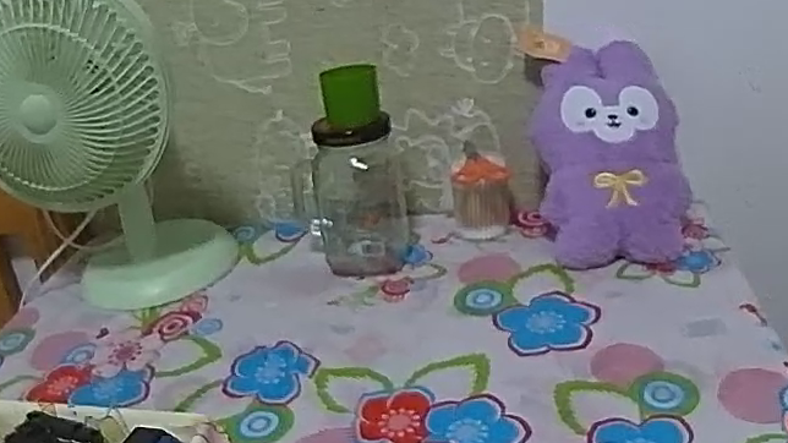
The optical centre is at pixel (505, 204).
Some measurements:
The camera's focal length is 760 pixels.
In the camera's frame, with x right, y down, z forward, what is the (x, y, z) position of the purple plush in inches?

[3.8, -3.7, 27.1]

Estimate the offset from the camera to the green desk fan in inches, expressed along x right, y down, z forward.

[-14.2, -5.0, 20.7]

